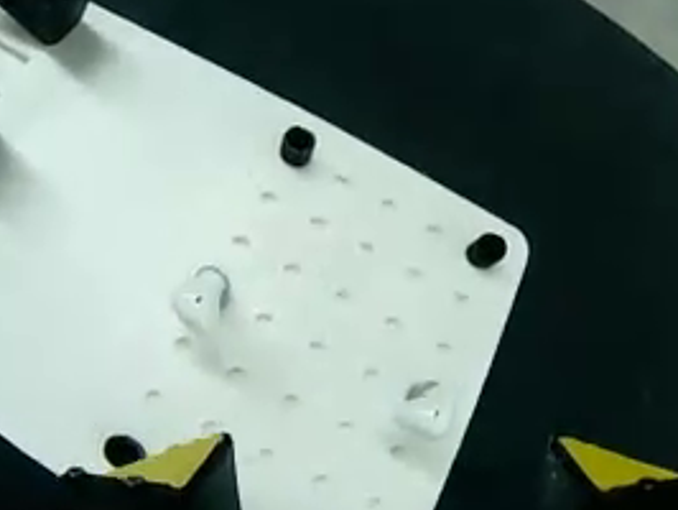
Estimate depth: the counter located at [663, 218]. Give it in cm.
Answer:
24.3 cm
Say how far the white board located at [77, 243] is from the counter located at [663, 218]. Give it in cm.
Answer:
26.9 cm
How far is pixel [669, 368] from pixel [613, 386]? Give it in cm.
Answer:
3.9 cm
